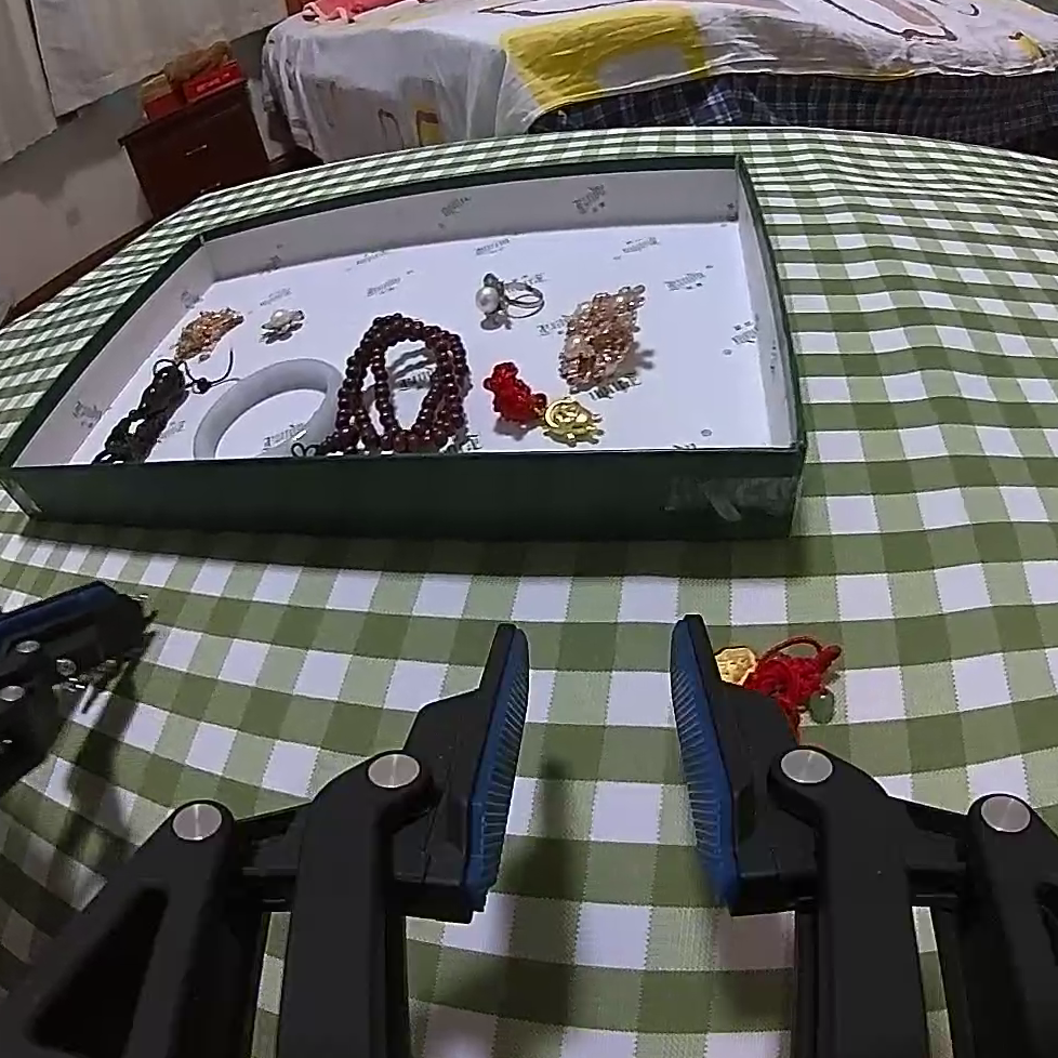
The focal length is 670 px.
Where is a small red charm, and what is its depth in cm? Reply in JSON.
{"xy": [516, 401], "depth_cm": 21.8}
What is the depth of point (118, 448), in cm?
23.3
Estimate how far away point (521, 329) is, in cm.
26.6
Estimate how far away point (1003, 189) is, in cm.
36.0
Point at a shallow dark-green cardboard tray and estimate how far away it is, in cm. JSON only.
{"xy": [685, 493], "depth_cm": 16.8}
